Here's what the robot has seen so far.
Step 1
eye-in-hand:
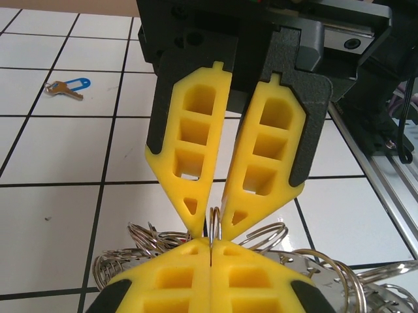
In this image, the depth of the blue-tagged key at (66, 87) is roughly 0.346m.
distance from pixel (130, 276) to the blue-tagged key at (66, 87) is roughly 0.352m
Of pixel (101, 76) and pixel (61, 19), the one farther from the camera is pixel (61, 19).
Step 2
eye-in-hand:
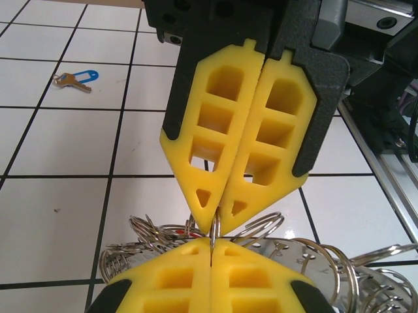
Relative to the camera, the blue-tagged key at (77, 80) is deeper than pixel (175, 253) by 0.269m.
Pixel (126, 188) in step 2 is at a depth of 0.257m.
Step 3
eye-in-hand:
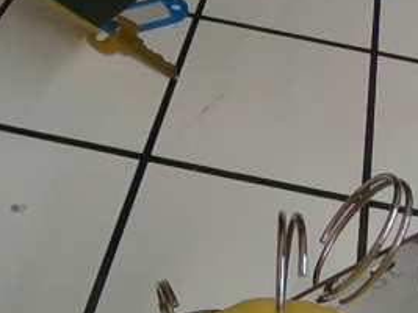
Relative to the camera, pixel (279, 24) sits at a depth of 0.342m.
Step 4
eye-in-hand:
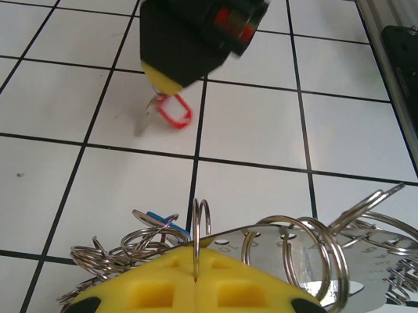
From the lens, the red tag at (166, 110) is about 0.299m away.
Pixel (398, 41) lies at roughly 0.385m from the camera.
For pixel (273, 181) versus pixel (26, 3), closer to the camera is pixel (273, 181).
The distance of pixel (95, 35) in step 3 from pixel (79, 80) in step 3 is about 0.031m.
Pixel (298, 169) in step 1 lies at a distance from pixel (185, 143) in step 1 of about 0.041m.
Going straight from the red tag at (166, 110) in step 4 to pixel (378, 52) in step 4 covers 0.276m.
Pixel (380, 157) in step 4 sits 0.295m from the camera.
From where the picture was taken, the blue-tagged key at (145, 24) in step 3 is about 0.335m away.
